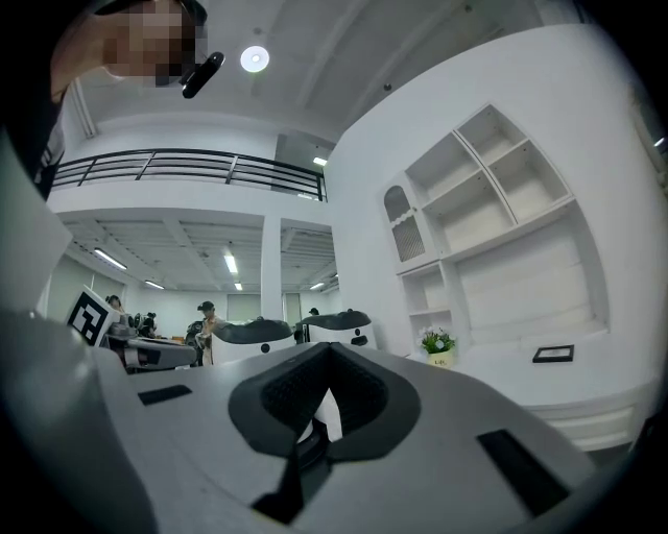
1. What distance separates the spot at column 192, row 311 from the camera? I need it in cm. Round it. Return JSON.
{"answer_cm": 469}
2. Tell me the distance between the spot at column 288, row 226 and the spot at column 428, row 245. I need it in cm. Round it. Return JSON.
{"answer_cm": 198}
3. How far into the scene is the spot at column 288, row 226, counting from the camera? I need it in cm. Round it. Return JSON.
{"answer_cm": 229}
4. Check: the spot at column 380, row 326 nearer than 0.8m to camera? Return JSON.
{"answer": false}
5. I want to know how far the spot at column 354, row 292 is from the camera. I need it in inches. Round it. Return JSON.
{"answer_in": 71}
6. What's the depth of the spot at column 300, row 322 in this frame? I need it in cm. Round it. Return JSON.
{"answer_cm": 138}
